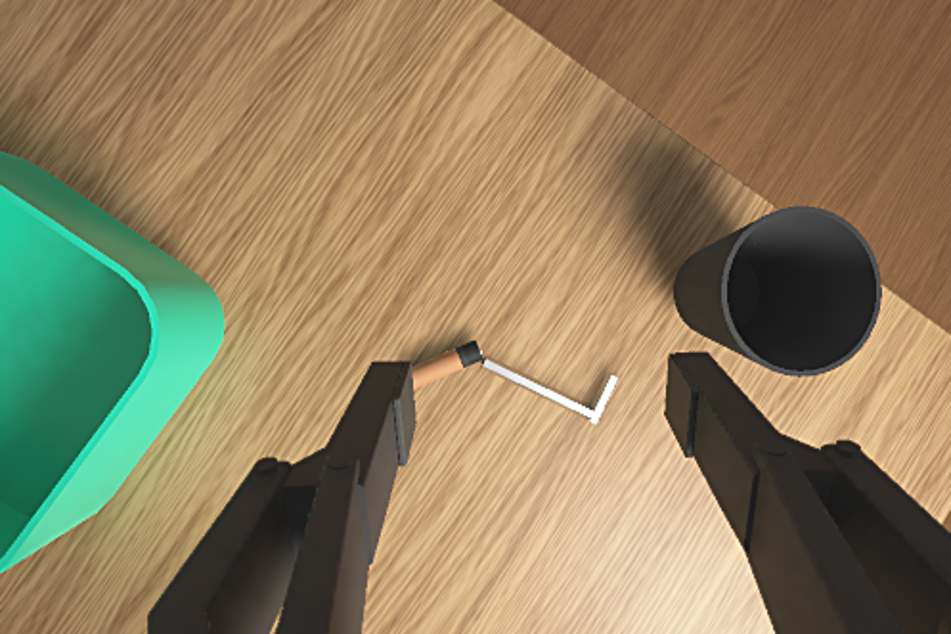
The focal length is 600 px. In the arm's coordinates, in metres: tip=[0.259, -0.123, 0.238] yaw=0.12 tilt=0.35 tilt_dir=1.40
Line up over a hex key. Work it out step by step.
Hex key: at (552, 393)
Spot straight below the gripper: (483, 335)
Offset right in the picture ≈ 0.043 m
Offset up in the picture ≈ -0.040 m
Picture right, in the arm's axes = (cos(yaw), sin(yaw)) = (cos(0.12), sin(0.12)) = (0.993, 0.120)
Picture up, in the arm's axes = (-sin(yaw), cos(yaw)) = (-0.120, 0.993)
Move = offset right × picture right + offset up × picture up = 0.043 × (0.993, 0.120) + (-0.040) × (-0.120, 0.993) = (0.047, -0.035) m
Target = tip + move = (0.259, -0.123) + (0.047, -0.035) = (0.306, -0.158) m
Length of the move = √(0.047² + (-0.035)²) = 0.059 m
Lined up before the move (within 0.02 m)? 0.059 ≥ 0.02, so no
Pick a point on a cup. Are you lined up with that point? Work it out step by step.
Cup: at (785, 292)
Spot straight below the gripper: (483, 335)
Offset right in the picture ≈ 0.198 m
Offset up in the picture ≈ 0.022 m
Picture right, in the arm's axes = (cos(yaw), sin(yaw)) = (cos(0.12), sin(0.12)) = (0.993, 0.120)
Picture up, in the arm's axes = (-sin(yaw), cos(yaw)) = (-0.120, 0.993)
Move = offset right × picture right + offset up × picture up = 0.198 × (0.993, 0.120) + 0.022 × (-0.120, 0.993) = (0.194, 0.046) m
Target = tip + move = (0.259, -0.123) + (0.194, 0.046) = (0.453, -0.077) m
Length of the move = √(0.194² + 0.046²) = 0.199 m
Lined up (within 0.02 m)? 0.199 ≥ 0.02, so no
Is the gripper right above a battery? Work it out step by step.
Battery: at (446, 364)
Spot straight below the gripper: (483, 335)
Offset right in the picture ≈ -0.025 m
Offset up in the picture ≈ -0.017 m
Picture right, in the arm's axes = (cos(yaw), sin(yaw)) = (cos(0.12), sin(0.12)) = (0.993, 0.120)
Picture up, in the arm's axes = (-sin(yaw), cos(yaw)) = (-0.120, 0.993)
Move = offset right × picture right + offset up × picture up = -0.025 × (0.993, 0.120) + (-0.017) × (-0.120, 0.993) = (-0.023, -0.020) m
Target = tip + move = (0.259, -0.123) + (-0.023, -0.020) = (0.236, -0.143) m
Length of the move = √((-0.023)² + (-0.020)²) = 0.030 m
Lined up (within 0.02 m)? 0.030 ≥ 0.02, so no
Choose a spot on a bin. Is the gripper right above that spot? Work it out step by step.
Bin: at (22, 357)
Spot straight below the gripper: (483, 335)
Offset right in the picture ≈ -0.286 m
Offset up in the picture ≈ -0.003 m
Picture right, in the arm's axes = (cos(yaw), sin(yaw)) = (cos(0.12), sin(0.12)) = (0.993, 0.120)
Picture up, in the arm's axes = (-sin(yaw), cos(yaw)) = (-0.120, 0.993)
Move = offset right × picture right + offset up × picture up = -0.286 × (0.993, 0.120) + (-0.003) × (-0.120, 0.993) = (-0.284, -0.037) m
Target = tip + move = (0.259, -0.123) + (-0.284, -0.037) = (-0.025, -0.160) m
Length of the move = √((-0.284)² + (-0.037)²) = 0.286 m
Lined up (within 0.02 m)? 0.286 ≥ 0.02, so no
